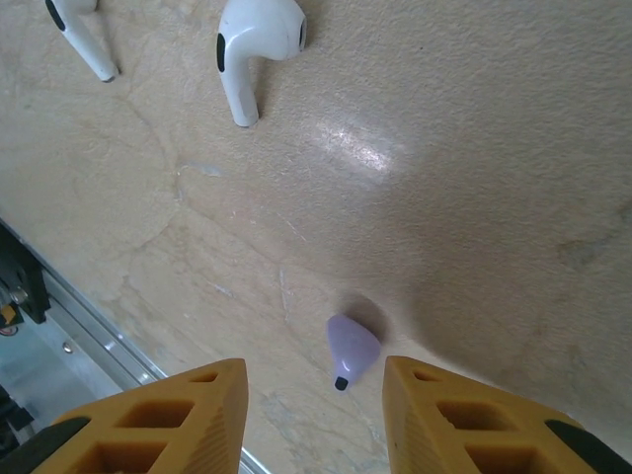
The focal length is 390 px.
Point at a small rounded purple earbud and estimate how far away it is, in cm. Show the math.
Pixel: (354, 346)
Endpoints: (331, 353), (379, 347)
Size in the image = sqrt((379 - 331)^2 + (353 - 347)^2) = 48 px
Real size: about 1.3 cm
Distance from the camera = focal length * real size / size in the image = 390 * 1.3 / 48 = 10.6 cm
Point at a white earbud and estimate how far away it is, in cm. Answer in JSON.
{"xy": [267, 29], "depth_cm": 7.4}
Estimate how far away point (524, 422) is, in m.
0.063
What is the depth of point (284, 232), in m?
0.111
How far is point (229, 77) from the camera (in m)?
0.083
